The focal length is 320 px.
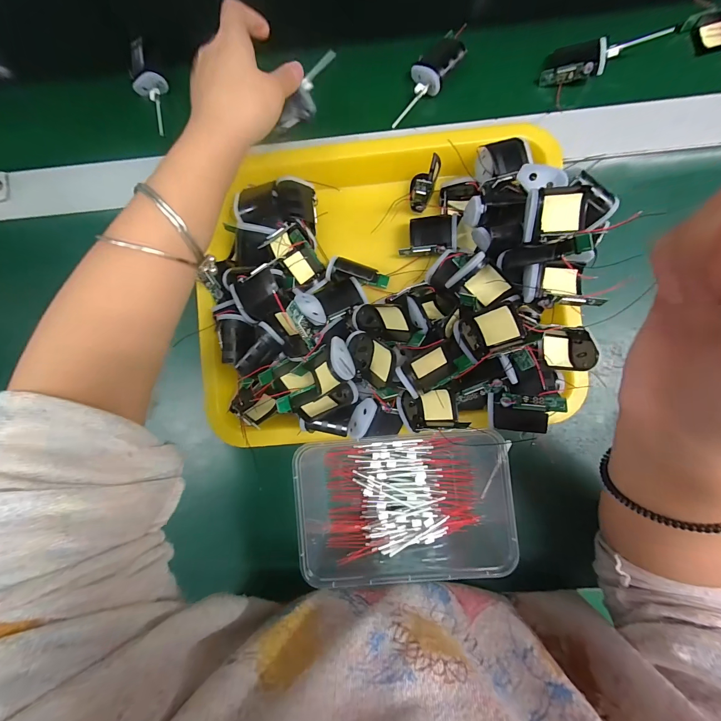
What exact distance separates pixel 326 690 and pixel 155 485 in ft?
0.47

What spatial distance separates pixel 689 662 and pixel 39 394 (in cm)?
36.2

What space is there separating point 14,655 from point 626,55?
610 mm

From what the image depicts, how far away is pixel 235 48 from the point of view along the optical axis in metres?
0.22

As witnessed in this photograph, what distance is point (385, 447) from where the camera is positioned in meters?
0.29

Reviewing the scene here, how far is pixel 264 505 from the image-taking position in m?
0.33

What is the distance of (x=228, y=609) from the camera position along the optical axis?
0.21m

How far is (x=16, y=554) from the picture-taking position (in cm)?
13.3

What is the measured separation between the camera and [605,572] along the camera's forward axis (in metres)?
0.24

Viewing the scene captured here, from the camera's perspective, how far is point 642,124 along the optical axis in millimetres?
313

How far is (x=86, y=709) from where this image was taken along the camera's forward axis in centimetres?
12.6

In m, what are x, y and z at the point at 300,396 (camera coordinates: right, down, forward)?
(-0.047, 0.028, 0.253)

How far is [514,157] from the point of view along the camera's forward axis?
0.27 m

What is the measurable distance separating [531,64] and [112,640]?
1.781 ft

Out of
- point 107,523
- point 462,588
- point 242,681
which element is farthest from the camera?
point 462,588

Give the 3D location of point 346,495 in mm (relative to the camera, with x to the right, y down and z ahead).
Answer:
(-13, 128, 304)

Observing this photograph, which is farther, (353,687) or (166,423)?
(166,423)

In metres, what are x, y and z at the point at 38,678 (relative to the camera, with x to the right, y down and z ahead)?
(-0.120, 0.118, 0.119)

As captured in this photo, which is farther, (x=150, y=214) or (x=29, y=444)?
(x=150, y=214)

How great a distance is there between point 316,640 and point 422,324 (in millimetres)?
233

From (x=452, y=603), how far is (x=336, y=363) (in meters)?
0.20

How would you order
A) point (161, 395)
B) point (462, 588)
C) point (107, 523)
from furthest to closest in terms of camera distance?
point (161, 395) → point (462, 588) → point (107, 523)
